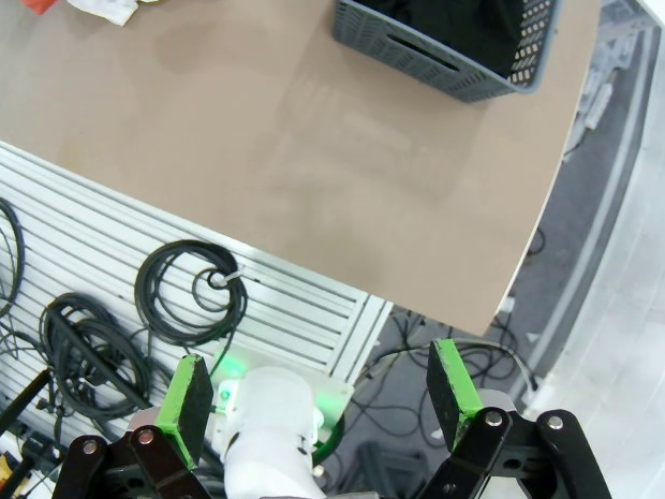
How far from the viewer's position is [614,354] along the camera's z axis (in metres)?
1.18

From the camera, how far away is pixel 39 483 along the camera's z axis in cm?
53.8

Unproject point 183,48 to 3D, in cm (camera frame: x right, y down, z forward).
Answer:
(-17.7, -24.0, 40.2)

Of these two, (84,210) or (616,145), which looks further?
(616,145)

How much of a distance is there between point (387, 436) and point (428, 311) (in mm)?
1289

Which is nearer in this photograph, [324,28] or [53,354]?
[324,28]

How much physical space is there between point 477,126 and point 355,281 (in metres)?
0.25

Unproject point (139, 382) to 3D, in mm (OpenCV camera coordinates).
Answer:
(-328, 224, 583)

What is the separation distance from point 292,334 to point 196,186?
29.6 centimetres

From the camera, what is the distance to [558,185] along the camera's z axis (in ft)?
4.71

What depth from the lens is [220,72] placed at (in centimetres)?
41.2

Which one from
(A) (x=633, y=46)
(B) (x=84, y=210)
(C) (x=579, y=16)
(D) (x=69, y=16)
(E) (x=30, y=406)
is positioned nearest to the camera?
(D) (x=69, y=16)

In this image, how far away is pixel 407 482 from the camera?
158.6 centimetres

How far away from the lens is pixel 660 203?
1193 mm

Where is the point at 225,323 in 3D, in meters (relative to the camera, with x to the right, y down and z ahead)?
(-0.168, 0.116, 0.593)

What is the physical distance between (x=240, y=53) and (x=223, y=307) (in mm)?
375

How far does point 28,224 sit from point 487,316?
2.504ft

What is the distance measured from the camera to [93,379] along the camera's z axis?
0.57 metres

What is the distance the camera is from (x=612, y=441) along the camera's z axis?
99.6cm

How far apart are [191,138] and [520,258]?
0.44m

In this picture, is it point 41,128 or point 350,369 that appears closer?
point 41,128

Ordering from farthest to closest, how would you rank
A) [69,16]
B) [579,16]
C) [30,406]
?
1. [30,406]
2. [579,16]
3. [69,16]

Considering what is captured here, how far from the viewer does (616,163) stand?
1.43m
